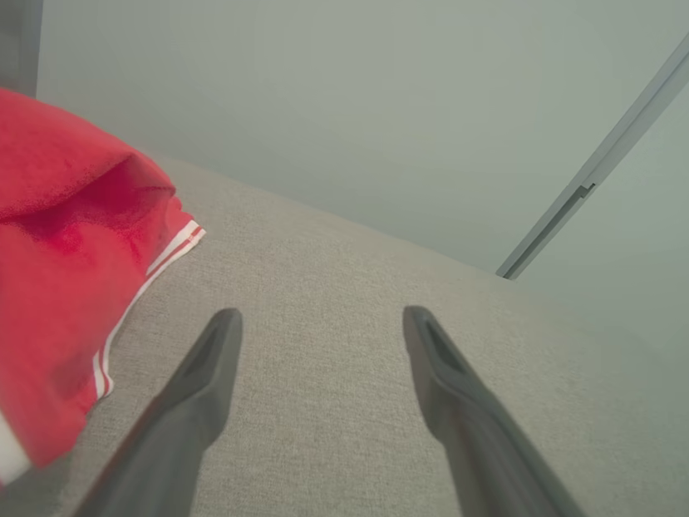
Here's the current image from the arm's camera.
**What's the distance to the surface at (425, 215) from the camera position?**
0.835 meters

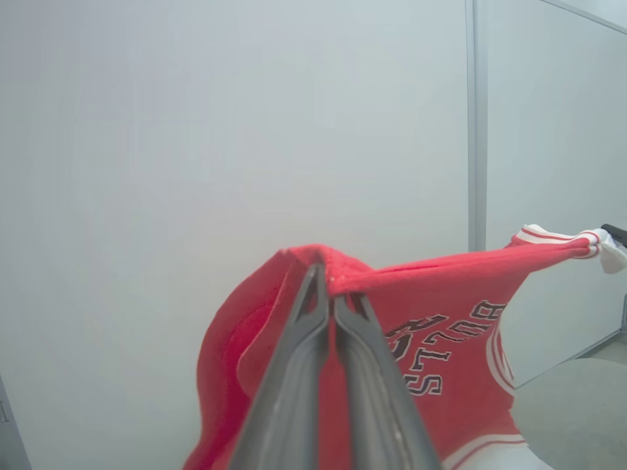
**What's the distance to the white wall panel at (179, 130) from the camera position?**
0.467 meters

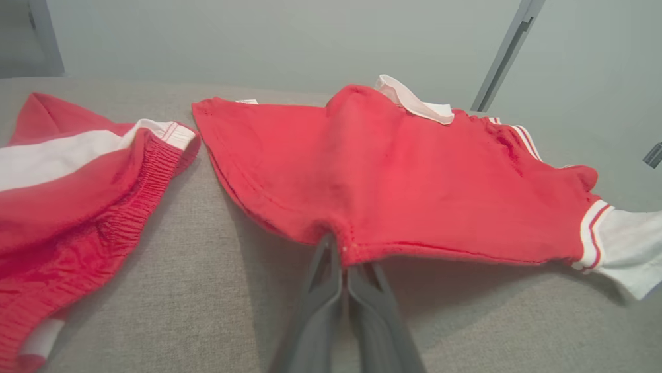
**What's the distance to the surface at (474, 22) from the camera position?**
0.747 meters

